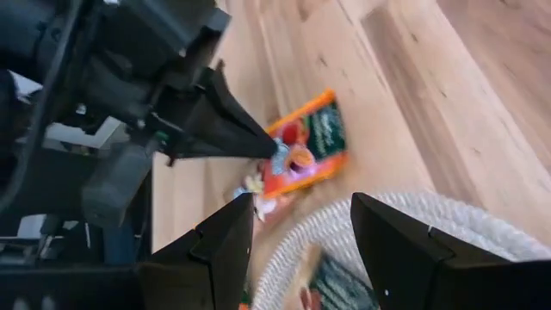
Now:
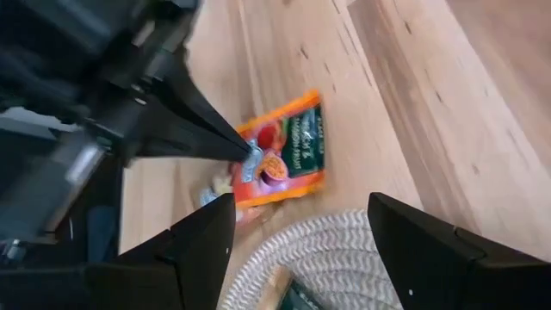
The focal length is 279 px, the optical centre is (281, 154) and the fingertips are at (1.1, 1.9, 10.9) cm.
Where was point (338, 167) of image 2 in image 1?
[358, 151]
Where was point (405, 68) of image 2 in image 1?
[413, 71]
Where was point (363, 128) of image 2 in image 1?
[378, 120]
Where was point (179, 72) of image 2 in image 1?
[218, 80]
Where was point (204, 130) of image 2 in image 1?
[241, 129]
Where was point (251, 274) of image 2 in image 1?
[285, 253]
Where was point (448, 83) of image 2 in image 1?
[450, 83]
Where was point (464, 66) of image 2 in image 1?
[463, 69]
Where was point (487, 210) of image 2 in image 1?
[490, 190]
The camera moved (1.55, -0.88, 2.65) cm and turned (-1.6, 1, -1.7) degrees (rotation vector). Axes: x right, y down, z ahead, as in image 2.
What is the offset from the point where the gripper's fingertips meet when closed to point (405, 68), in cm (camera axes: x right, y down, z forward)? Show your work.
Match in image 1: (413, 71)
Lens distortion: small
With the camera's turn undone = (413, 71) rotated by (1.6, -1, 1.7) degrees = (411, 67)
Parallax in x = 411 - 405 = 6 px, too small to triangulate
Depth by eye ≈ 14.0 cm
Right of the camera = (x - centre x) * depth / focal length = (405 - 281) * 14.0 / 279 = 6.2 cm
Down from the camera = (y - centre y) * depth / focal length = (68 - 154) * 14.0 / 279 = -4.3 cm
Offset = (right, down, depth) - fingertips = (6.2, -4.3, 14.0) - (1.1, 1.9, 10.9) = (5.1, -6.2, 3.1) cm
If I closed now, would that point be between the fingertips? no
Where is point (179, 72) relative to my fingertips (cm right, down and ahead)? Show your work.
Match in image 1: (218, 80)
Lens distortion: small
With the camera's turn undone = (218, 80) rotated by (1.6, -1, 1.7) degrees = (215, 69)
Parallax in x = 215 - 179 = 36 px
Pixels from centre = 215 - 281 = -66 px
Depth = (focal length * move right - pixels from centre * move ahead) / parallax = (279 * 1.55 - (-66) * 2.65) / 36 = (432.45 - (-174.9)) / 36 = 607.35 / 36 = 16.9 cm
Right of the camera = (x - centre x) * depth / focal length = (179 - 281) * 16.9 / 279 = -6.2 cm
Down from the camera = (y - centre y) * depth / focal length = (72 - 154) * 16.9 / 279 = -5.0 cm
Offset = (right, down, depth) - fingertips = (-6.2, -5.0, 16.9) - (1.1, 1.9, 10.9) = (-7.3, -6.9, 6.0) cm
If I closed now, would that point be between the fingertips? no
